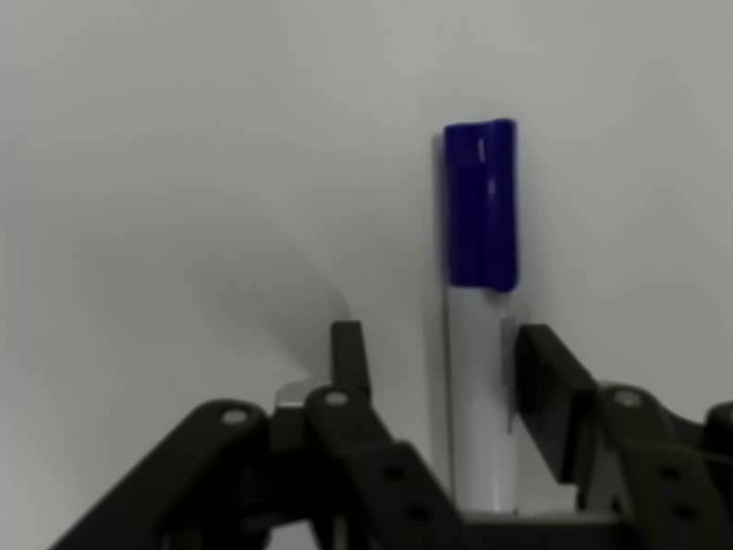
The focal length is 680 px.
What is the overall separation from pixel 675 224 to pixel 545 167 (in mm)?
36

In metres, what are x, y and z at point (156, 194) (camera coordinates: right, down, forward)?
(-0.051, -0.020, 0.164)

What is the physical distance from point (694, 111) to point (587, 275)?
0.154ft

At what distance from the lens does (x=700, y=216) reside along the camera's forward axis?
176mm

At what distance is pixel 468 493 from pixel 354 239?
72 millimetres

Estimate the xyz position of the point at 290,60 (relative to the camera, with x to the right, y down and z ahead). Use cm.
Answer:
(-1.8, -5.1, 16.3)

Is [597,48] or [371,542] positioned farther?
[597,48]

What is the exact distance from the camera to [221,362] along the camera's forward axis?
171 millimetres

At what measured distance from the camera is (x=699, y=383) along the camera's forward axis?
18.1cm

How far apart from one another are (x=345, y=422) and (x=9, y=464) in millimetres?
105

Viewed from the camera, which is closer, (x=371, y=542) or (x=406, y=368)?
(x=371, y=542)

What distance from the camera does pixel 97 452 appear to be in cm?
17.1

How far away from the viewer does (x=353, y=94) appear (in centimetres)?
16.5

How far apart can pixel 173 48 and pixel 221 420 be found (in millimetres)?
93

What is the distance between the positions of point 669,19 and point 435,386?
10.5 centimetres

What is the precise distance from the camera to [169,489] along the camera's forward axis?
0.097 meters

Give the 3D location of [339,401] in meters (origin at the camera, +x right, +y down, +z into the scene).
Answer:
(-0.005, 0.023, 0.124)

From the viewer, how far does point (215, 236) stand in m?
0.166

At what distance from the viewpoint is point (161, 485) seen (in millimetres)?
98

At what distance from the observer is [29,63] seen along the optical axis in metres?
0.158
